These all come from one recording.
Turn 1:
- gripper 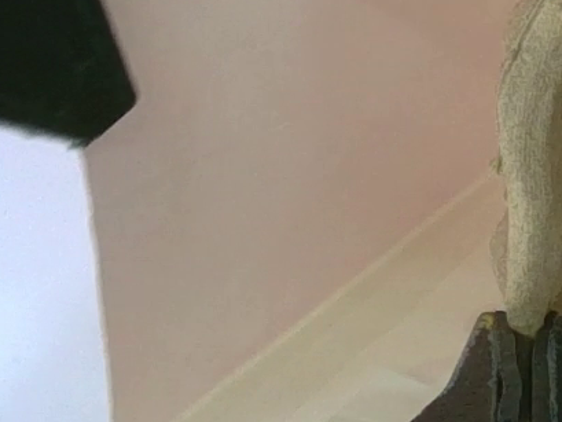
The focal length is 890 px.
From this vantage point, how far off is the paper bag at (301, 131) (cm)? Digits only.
19.8
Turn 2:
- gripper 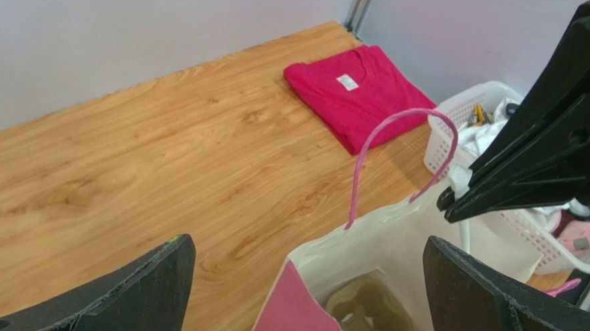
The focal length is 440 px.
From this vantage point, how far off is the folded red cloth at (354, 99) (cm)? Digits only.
82.6
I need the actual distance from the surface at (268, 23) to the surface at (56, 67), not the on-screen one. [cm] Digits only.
39.5
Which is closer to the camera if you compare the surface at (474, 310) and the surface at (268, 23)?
surface at (474, 310)
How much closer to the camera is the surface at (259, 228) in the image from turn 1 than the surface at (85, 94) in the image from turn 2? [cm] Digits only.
49.1
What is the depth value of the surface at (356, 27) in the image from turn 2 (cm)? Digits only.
104.8
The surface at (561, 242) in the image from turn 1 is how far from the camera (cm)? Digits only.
12.6
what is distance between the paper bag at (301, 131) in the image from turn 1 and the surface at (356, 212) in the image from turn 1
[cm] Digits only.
3.4
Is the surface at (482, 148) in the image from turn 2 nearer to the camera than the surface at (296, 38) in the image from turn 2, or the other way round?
surface at (482, 148) in the image from turn 2
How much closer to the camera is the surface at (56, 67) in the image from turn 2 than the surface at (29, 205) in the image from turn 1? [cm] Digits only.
12.3
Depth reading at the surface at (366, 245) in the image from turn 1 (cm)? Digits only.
23.1
